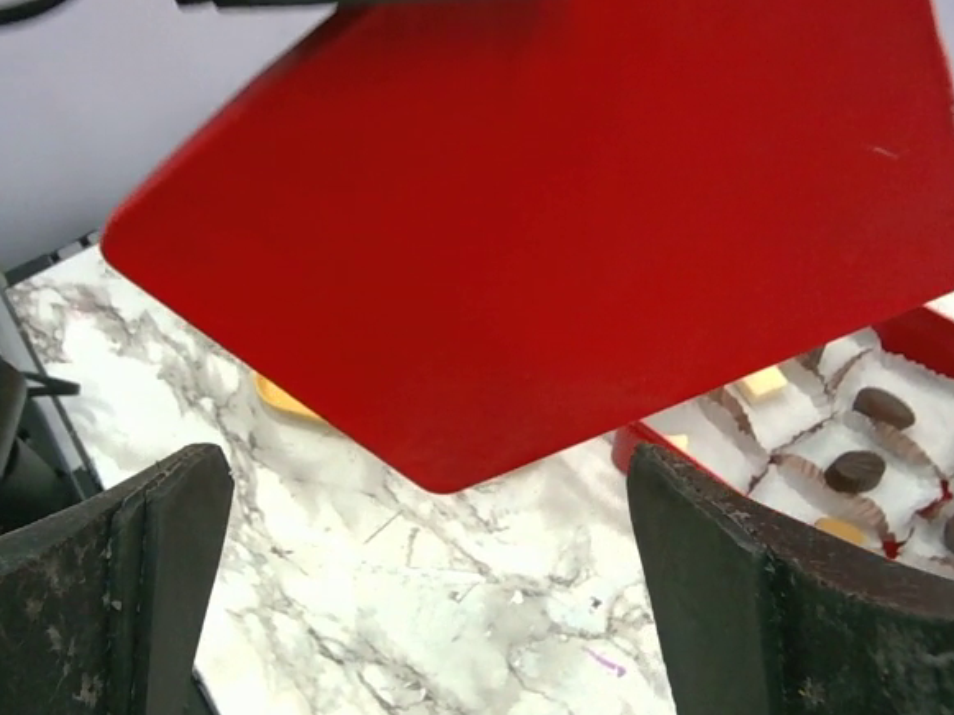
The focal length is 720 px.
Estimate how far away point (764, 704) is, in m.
0.084
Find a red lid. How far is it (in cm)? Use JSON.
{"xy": [501, 163], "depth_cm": 21.1}
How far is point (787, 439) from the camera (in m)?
0.463
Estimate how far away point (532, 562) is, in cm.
44.1
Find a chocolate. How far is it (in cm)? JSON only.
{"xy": [854, 472], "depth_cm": 44.1}
